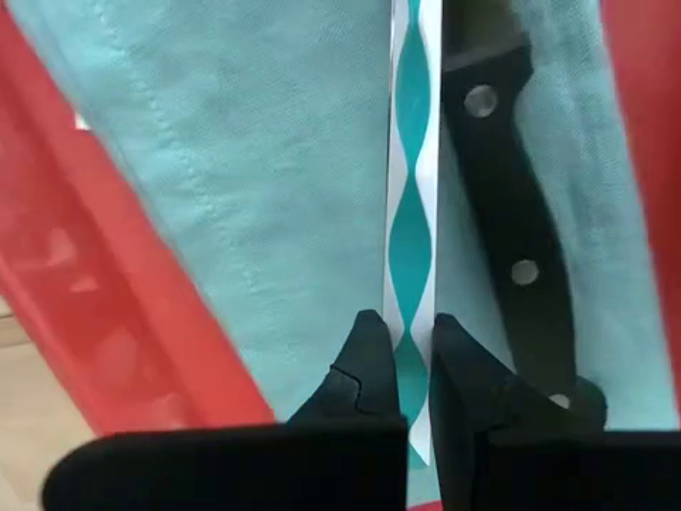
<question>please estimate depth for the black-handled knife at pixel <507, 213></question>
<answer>4.1 inches.</answer>
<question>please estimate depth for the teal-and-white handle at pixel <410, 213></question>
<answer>3.6 inches.</answer>
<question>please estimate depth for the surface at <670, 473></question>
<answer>1.3 inches.</answer>
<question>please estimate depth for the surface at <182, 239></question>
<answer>4.9 inches.</answer>
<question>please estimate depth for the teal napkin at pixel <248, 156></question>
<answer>4.5 inches.</answer>
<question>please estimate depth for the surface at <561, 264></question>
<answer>4.2 inches.</answer>
